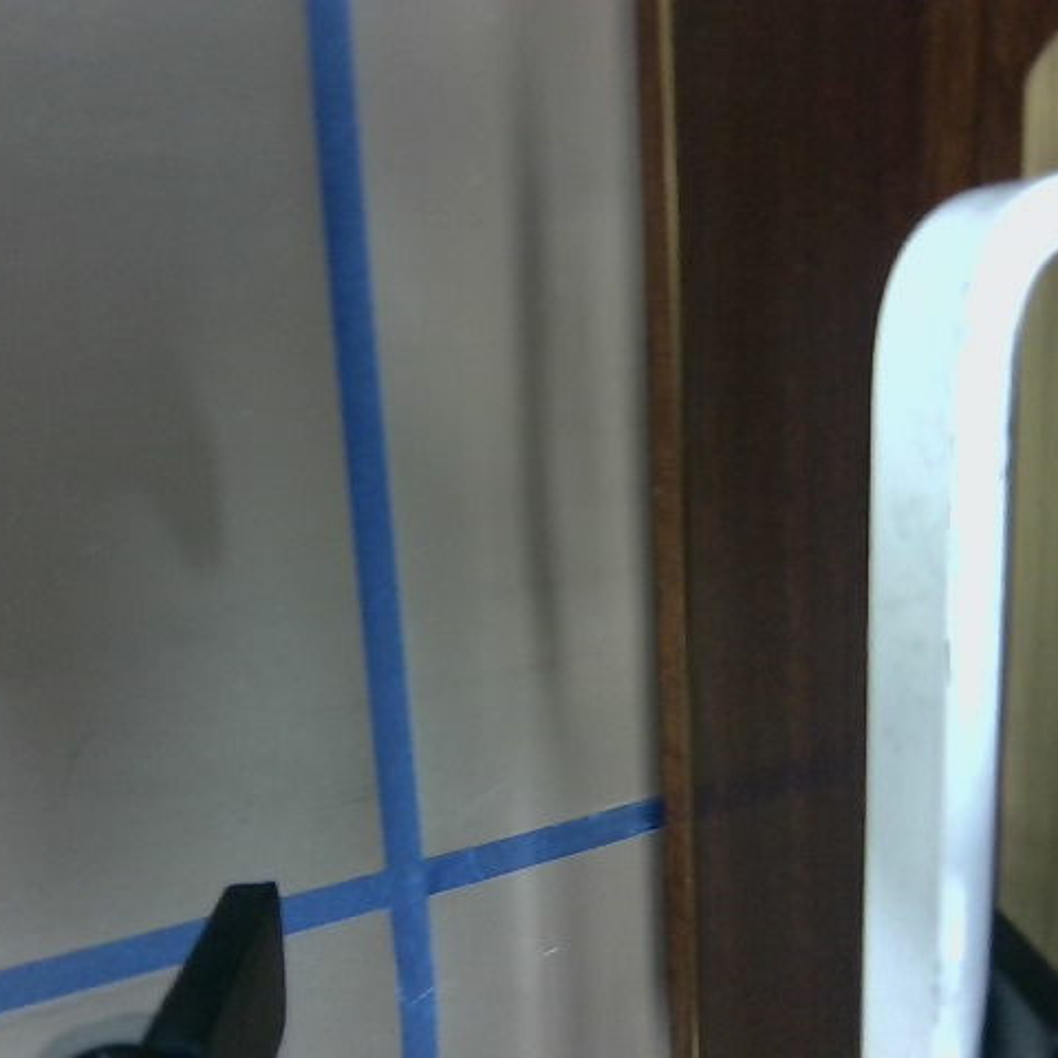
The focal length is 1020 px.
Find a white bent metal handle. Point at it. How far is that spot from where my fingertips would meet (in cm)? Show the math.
Where the fingertips would meet: pixel (585, 899), depth ≈ 16.0 cm
White bent metal handle: pixel (968, 265), depth ≈ 12.1 cm
Ahead = object depth - fingertip depth = 12.1 - 16.0 = -3.9 cm
Right of the fingertips ≈ 4.3 cm
Down from the fingertips ≈ -8.9 cm
Total distance = √(ahead² + right² + down²) = √((-3.9)² + 4.3² + (-8.9)²) = 10.6 cm
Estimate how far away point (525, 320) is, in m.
0.250
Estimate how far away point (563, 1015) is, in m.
0.284
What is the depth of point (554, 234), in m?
0.250
